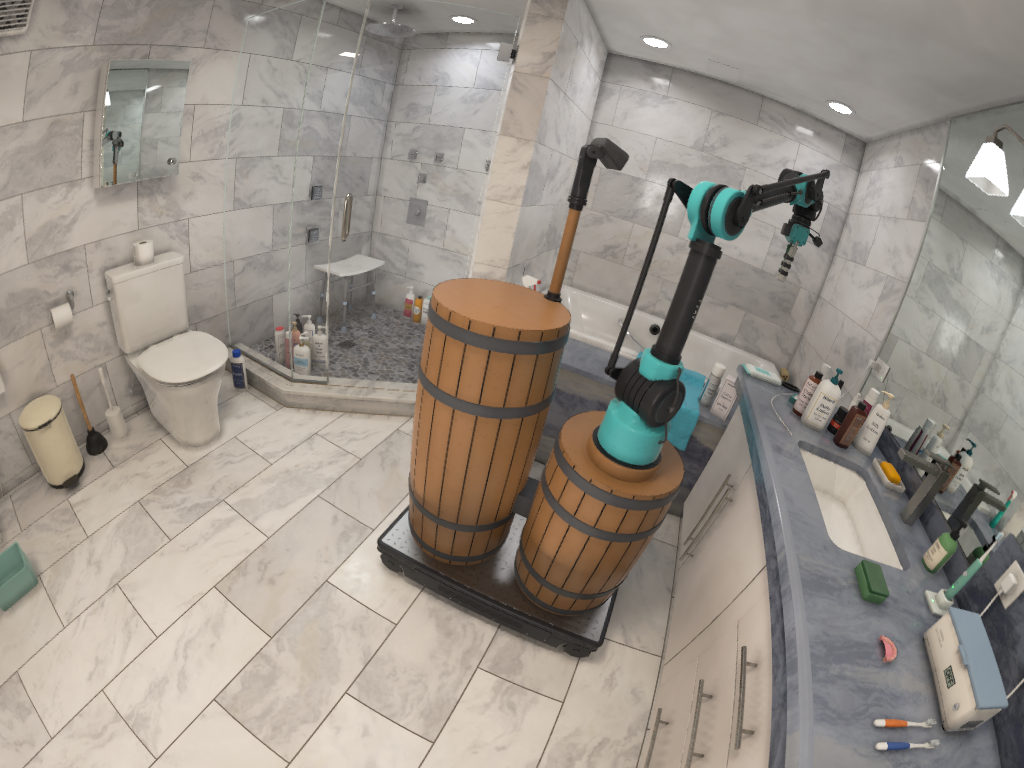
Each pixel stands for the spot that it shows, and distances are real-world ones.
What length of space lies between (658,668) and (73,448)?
8.691ft

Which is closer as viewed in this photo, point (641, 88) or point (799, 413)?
point (799, 413)

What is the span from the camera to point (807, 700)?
384mm

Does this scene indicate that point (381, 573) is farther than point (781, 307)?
No

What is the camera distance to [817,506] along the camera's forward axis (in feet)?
2.662

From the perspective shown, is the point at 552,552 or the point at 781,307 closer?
the point at 552,552

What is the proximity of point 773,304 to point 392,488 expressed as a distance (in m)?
2.573

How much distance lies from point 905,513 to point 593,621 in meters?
1.053

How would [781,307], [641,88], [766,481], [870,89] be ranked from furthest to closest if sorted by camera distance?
[781,307], [641,88], [870,89], [766,481]

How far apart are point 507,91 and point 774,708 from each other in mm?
2187

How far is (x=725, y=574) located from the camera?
102.4cm

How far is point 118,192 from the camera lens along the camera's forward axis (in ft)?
3.812

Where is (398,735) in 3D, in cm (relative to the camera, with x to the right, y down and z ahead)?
(-32.8, 101.4, 87.6)

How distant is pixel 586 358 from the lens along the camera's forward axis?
194.6 centimetres

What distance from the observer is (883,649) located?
0.445 m

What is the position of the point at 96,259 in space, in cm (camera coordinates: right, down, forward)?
(-191.7, -57.4, 118.3)

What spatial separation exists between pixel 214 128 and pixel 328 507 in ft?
6.563

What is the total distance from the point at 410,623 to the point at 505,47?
7.577 feet

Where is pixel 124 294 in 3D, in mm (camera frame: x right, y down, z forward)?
(-1756, -406, 1287)

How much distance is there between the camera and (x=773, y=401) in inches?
51.57

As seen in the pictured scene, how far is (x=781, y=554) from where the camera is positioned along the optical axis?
0.678m

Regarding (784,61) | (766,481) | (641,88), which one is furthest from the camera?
(641,88)

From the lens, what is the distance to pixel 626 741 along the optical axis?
3.121ft
